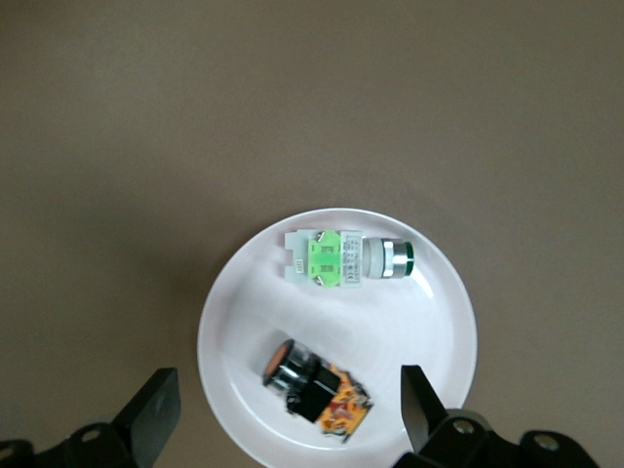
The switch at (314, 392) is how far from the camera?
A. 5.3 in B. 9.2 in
B.
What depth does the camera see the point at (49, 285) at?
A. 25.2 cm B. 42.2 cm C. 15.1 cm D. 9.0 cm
A.
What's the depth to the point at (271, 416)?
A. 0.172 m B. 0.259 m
B.
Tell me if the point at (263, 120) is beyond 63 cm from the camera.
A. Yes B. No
B.
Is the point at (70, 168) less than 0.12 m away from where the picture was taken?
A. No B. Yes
A.
